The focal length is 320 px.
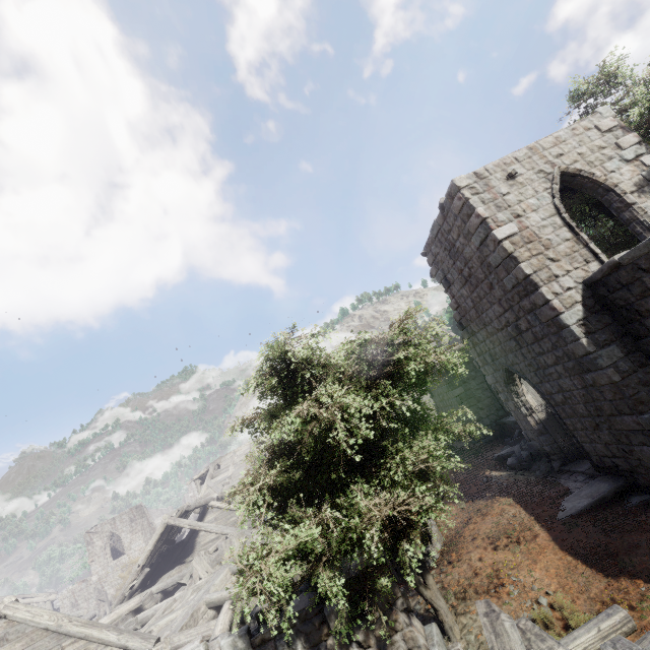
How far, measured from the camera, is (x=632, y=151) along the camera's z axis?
10.0 m

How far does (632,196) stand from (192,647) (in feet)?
51.4

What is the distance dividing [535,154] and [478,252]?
346 cm

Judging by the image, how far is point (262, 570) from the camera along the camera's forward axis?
187 inches

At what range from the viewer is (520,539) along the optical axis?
8.60 metres

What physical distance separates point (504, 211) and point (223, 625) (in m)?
14.4

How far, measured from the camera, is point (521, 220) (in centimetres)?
955

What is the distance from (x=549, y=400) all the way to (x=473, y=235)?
6007mm

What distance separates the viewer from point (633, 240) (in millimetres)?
11422

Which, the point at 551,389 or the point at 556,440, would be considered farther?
the point at 556,440

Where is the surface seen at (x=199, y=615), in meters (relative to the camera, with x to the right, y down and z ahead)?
(-4.32, 10.03, 11.20)

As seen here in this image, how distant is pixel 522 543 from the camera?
8695 millimetres

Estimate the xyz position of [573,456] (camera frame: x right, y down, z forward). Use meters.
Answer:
(8.95, 4.74, 11.72)

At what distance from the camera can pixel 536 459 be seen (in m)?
12.9

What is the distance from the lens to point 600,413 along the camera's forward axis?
8.95 meters

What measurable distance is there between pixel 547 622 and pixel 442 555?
3.75 metres

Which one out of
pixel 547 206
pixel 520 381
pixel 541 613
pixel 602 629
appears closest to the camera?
pixel 602 629

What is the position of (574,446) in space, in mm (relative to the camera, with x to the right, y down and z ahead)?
(9032, 4397, 11773)

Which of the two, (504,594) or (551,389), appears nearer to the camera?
(504,594)

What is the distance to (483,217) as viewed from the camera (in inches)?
377

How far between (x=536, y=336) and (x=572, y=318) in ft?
4.74

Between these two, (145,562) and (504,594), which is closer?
(504,594)

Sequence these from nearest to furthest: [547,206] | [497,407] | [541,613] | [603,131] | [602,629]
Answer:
[602,629]
[541,613]
[547,206]
[603,131]
[497,407]
